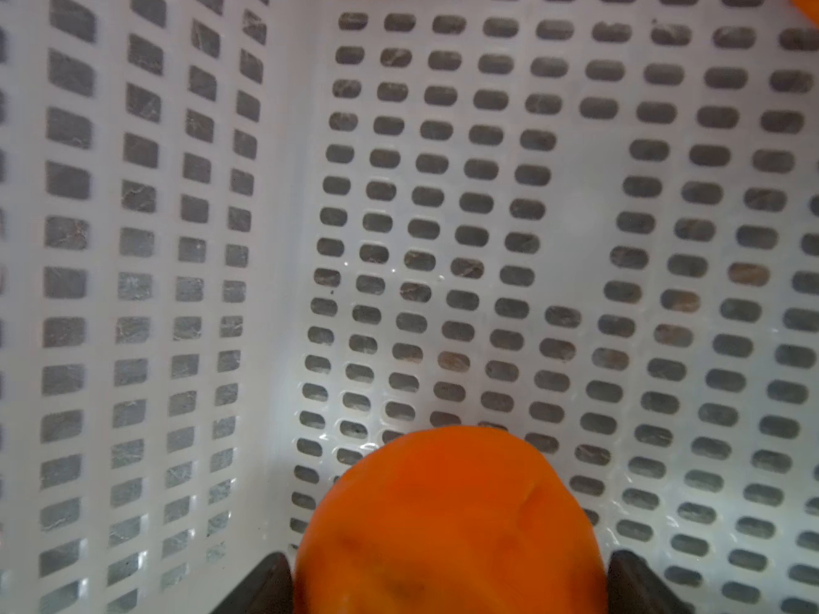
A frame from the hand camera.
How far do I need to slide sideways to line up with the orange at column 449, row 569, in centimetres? 0.1 to the left
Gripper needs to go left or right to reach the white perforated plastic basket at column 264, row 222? left
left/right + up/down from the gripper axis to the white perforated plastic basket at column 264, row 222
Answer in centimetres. 6.5 to the left / 5.7 up
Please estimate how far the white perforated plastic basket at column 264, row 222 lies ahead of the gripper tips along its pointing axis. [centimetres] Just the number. 7.8
